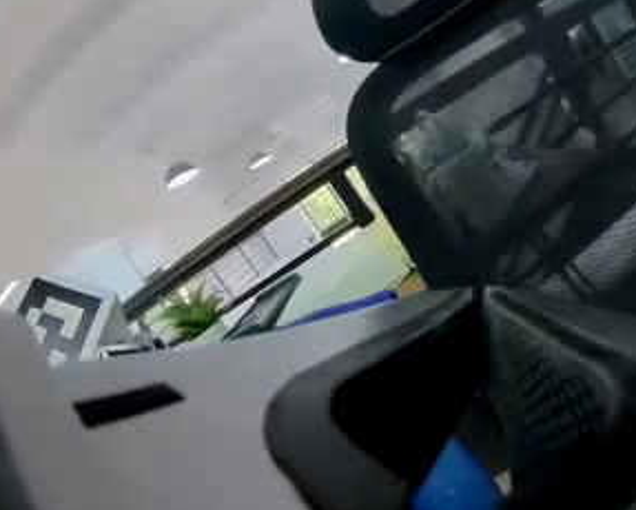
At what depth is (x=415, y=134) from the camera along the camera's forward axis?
29.1cm

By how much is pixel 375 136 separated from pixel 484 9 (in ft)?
0.567

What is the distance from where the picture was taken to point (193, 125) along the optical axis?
19.192ft

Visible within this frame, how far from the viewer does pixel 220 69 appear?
4.752 metres

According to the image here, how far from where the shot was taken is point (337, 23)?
0.850ft

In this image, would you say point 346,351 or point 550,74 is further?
point 550,74

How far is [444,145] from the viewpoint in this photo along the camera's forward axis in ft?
0.881

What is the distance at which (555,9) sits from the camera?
0.449ft

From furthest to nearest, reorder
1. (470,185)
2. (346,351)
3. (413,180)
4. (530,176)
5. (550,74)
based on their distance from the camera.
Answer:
1. (413,180)
2. (470,185)
3. (530,176)
4. (550,74)
5. (346,351)

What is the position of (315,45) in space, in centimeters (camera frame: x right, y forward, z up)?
(-28.0, 500.1, 327.6)

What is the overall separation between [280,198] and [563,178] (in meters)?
1.025

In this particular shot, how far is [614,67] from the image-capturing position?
0.409 feet

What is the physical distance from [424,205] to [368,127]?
0.101 m

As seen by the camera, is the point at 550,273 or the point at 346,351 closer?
the point at 346,351

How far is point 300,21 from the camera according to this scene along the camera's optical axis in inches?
169.97

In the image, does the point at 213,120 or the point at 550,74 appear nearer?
the point at 550,74

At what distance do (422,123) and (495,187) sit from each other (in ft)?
0.299

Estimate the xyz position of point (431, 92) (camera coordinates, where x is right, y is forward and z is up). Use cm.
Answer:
(8.9, 25.7, 13.7)

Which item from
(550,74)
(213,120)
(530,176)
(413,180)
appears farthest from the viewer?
(213,120)

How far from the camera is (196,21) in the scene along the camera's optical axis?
12.172 ft

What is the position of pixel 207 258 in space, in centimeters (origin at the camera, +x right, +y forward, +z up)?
(-38.2, 129.6, -2.1)

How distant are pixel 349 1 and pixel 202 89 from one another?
5566mm

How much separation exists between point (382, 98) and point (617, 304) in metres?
0.282
